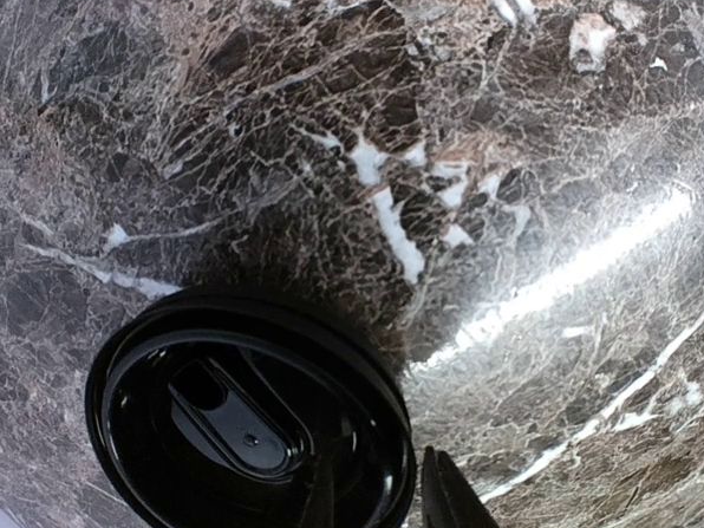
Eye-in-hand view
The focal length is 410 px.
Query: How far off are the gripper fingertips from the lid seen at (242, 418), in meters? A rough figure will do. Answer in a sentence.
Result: The lid seen at (242, 418) is located 0.04 meters from the end effector's fingertips.
